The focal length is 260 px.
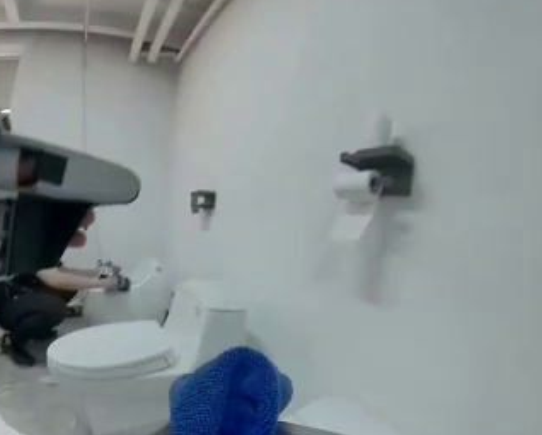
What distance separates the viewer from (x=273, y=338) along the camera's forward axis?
1.023m

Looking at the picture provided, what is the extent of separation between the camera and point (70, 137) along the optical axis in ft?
6.861

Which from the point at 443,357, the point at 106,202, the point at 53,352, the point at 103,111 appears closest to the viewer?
the point at 106,202

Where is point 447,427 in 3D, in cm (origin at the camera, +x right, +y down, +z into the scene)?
(46.6, 46.7, 45.1)

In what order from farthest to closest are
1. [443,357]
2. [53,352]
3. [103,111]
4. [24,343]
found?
[103,111]
[24,343]
[53,352]
[443,357]

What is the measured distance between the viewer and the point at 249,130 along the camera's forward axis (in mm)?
1368

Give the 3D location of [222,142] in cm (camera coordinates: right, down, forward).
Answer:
(-28.6, -46.7, 160.8)

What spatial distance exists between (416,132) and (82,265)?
104.31 inches

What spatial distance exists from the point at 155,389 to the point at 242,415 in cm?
90.3

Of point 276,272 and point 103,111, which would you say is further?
point 103,111

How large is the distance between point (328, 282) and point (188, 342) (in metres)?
0.571

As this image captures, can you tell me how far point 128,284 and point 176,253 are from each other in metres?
0.611

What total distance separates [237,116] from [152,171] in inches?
55.93

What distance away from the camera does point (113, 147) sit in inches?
91.02

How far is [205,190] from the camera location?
1620mm

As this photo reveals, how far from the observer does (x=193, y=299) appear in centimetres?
97.7

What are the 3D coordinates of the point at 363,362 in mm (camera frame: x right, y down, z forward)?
(295, 414, 685)

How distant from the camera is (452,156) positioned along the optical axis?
0.604 meters

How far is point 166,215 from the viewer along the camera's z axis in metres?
2.521

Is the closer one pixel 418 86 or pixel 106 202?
pixel 106 202

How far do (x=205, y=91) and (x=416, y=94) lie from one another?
5.447 ft

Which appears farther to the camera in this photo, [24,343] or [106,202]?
[24,343]

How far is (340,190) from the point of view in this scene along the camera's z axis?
0.738m
